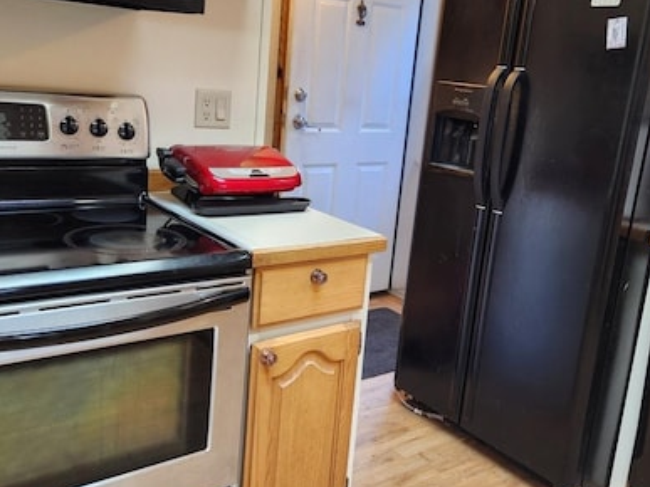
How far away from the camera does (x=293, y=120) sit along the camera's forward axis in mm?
3422

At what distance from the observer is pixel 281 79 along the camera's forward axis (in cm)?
337

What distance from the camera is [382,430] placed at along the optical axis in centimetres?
264

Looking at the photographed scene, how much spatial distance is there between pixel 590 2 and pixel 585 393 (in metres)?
1.16

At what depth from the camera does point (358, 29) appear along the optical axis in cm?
352

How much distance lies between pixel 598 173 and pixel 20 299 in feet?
5.15

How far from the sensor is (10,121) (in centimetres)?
164

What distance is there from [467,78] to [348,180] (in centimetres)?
137

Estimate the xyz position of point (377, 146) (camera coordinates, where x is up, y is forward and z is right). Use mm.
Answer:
(509, 3767, 276)

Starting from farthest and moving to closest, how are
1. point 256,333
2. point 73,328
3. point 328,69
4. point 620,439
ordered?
point 328,69
point 620,439
point 256,333
point 73,328

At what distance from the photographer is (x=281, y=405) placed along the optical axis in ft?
5.54

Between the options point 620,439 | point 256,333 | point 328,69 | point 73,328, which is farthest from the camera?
point 328,69

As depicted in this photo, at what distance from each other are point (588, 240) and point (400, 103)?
1.92 metres

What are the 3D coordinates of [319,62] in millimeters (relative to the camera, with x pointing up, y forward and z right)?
(868, 3442, -23)

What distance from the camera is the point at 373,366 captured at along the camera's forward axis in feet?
10.4

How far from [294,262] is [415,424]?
1.35 m

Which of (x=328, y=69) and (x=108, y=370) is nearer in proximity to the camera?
(x=108, y=370)

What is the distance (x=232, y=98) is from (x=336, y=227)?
54 cm

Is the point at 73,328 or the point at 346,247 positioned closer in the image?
the point at 73,328

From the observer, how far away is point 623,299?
7.00ft

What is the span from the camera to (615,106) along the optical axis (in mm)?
1996

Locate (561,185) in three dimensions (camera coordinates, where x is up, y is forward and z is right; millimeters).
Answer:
(176, 2149, 718)
